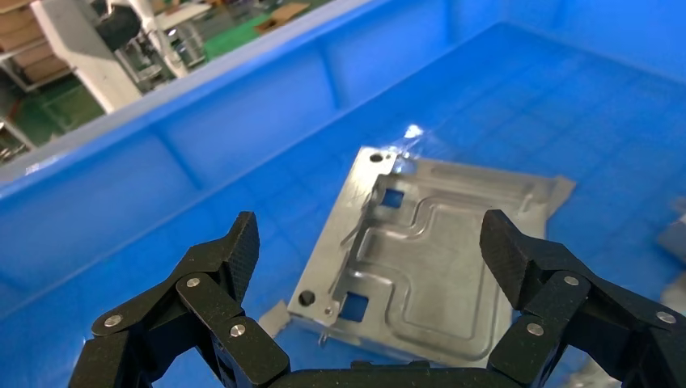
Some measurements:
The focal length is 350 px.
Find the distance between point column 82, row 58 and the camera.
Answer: roughly 58.7 in
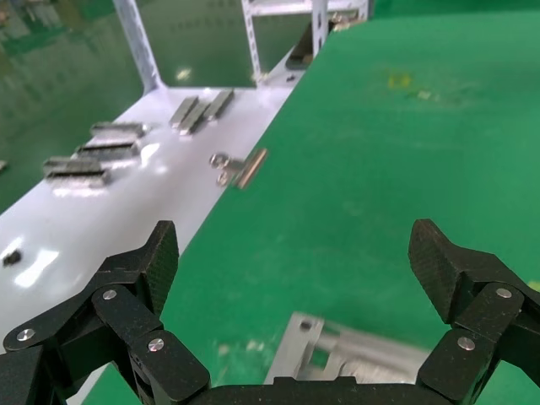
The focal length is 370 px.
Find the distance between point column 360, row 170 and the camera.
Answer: roughly 16.1 in
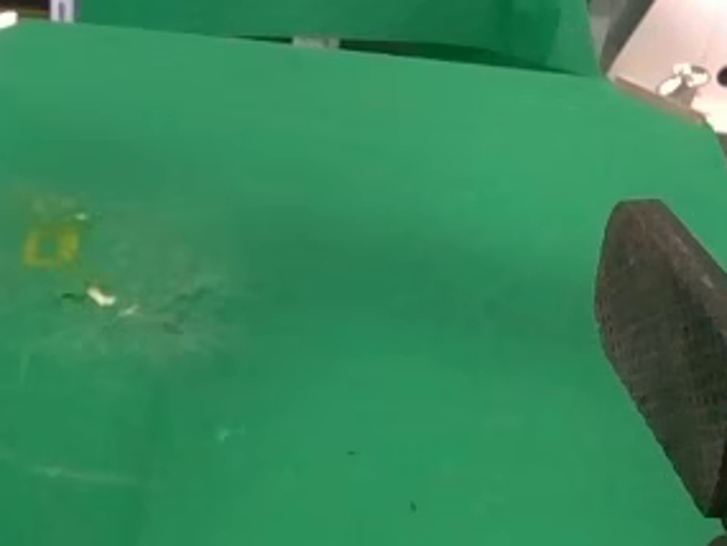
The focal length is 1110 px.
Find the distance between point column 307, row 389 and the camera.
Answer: roughly 22.9 in
